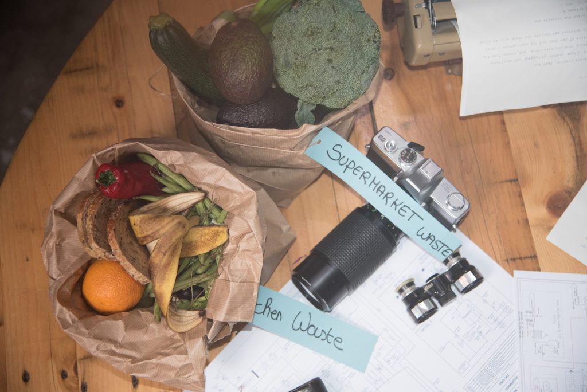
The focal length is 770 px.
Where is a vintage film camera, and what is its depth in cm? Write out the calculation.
Position in the image: (383, 236)
Endpoints: (327, 310), (441, 169)
Span in the image = √((441 − 327)² + (310 − 169)²) = 181 px
True span ≈ 19.6 cm
Depth = focal length × true span ÷ span in the image = 770 × 19.6 ÷ 181 = 83.4 cm
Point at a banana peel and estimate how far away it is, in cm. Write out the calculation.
Position in the image: (173, 247)
Endpoints: (172, 195), (177, 332)
Span in the image = √((177 − 172)² + (332 − 195)²) = 137 px
True span ≈ 13.7 cm
Depth = focal length × true span ÷ span in the image = 770 × 13.7 ÷ 137 = 77.0 cm
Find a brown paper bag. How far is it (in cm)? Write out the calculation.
Position in the image: (266, 144)
Endpoints: (175, 84), (323, 167)
Span in the image = √((323 − 175)² + (167 − 84)²) = 170 px
True span ≈ 17.9 cm
Depth = focal length × true span ÷ span in the image = 770 × 17.9 ÷ 170 = 81.1 cm
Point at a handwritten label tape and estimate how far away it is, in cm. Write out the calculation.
Position in the image: (382, 193)
Endpoints: (314, 138), (451, 251)
Span in the image = √((451 − 314)² + (251 − 138)²) = 178 px
True span ≈ 18.8 cm
Depth = focal length × true span ÷ span in the image = 770 × 18.8 ÷ 178 = 81.3 cm
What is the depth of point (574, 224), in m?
0.882
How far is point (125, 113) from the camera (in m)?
0.882
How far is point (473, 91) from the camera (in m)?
0.872
